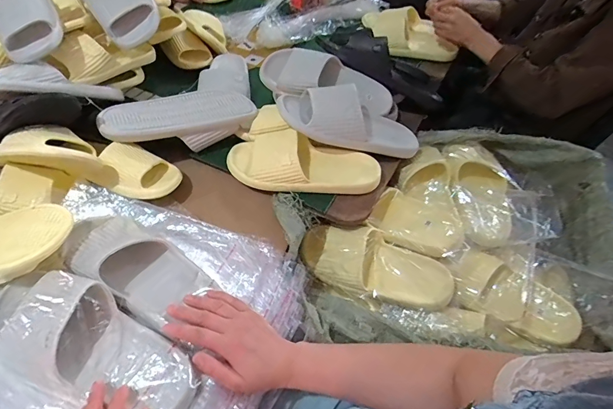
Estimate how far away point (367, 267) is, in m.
0.590
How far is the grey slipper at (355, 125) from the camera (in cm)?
67.0
